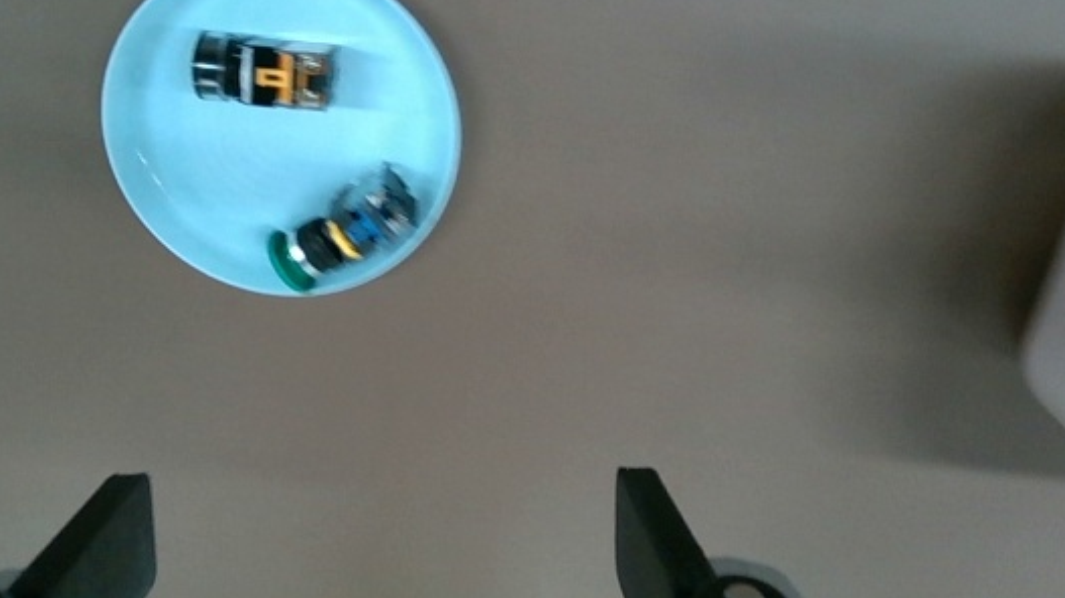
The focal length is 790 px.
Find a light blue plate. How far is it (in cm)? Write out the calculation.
Location: (219, 174)
Edge pixels: (163, 242), (399, 6)
Apparent size = √((399 - 163)² + (242 - 6)²) = 334 px
Real size ≈ 18.4 cm
Distance = focal length × real size / apparent size = 790 × 18.4 / 334 = 43.5 cm
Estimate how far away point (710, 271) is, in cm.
44.7
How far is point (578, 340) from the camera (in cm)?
46.4
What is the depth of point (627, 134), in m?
0.420
